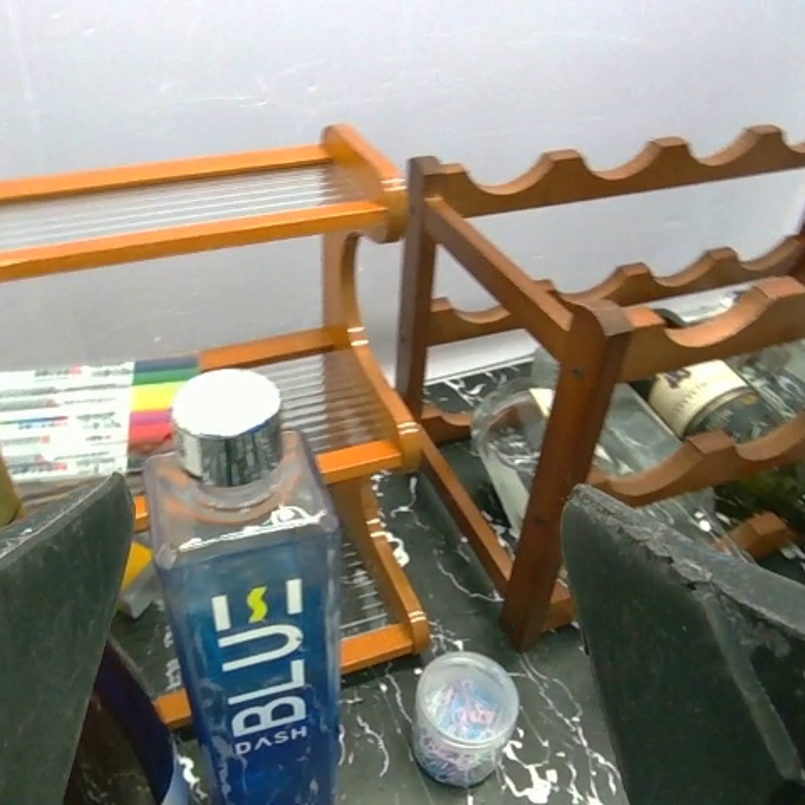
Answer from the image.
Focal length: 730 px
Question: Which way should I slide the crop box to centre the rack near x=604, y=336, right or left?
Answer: right

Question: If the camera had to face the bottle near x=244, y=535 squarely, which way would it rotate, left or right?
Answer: left

